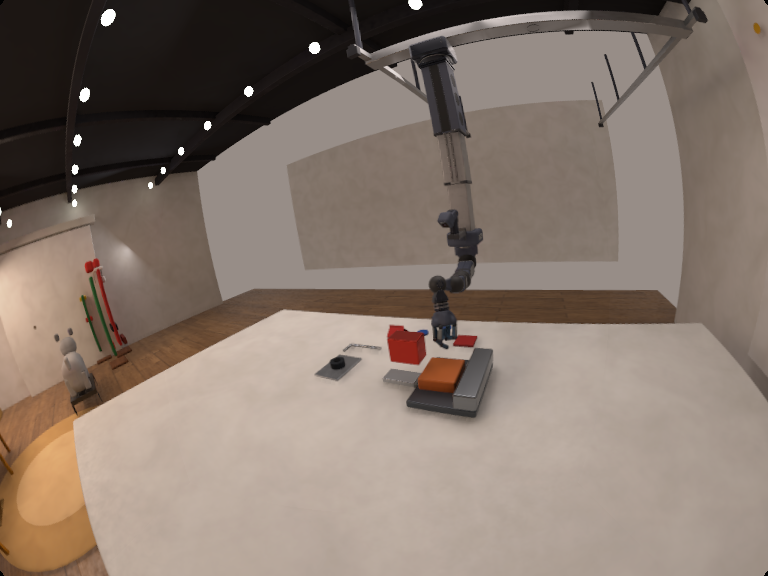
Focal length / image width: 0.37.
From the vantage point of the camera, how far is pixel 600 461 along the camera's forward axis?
510 millimetres

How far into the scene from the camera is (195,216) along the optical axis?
5.592 metres

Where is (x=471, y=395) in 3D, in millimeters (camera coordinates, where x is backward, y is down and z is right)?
(-816, 331, 270)

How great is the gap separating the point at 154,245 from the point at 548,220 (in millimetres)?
8404

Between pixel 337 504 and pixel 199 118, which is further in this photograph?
pixel 199 118

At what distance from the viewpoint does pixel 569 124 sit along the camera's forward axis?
14.278ft

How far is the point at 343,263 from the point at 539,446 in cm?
779.6

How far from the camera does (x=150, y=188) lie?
14.777 ft

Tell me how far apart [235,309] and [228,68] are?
474.1 cm

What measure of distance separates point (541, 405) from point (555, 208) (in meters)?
5.653

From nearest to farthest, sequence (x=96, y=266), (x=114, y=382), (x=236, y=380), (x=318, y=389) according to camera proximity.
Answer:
(x=318, y=389)
(x=236, y=380)
(x=114, y=382)
(x=96, y=266)

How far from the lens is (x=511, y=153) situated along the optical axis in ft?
17.008

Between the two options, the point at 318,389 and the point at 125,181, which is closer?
the point at 318,389

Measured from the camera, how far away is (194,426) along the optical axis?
0.900 metres

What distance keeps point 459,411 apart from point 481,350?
0.993 ft

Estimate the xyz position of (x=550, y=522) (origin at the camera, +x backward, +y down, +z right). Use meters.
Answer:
(-0.410, 0.521, 0.370)

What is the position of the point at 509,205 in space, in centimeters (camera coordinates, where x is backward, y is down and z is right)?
(-557.3, -176.4, 268.3)

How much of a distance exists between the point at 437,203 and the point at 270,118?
4037 millimetres

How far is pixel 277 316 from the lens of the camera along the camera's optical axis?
2.177 meters

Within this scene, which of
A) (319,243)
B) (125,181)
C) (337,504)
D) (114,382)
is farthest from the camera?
(319,243)

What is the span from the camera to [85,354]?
314.7cm

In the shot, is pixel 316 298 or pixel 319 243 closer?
pixel 316 298

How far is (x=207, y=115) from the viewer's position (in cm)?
289.2
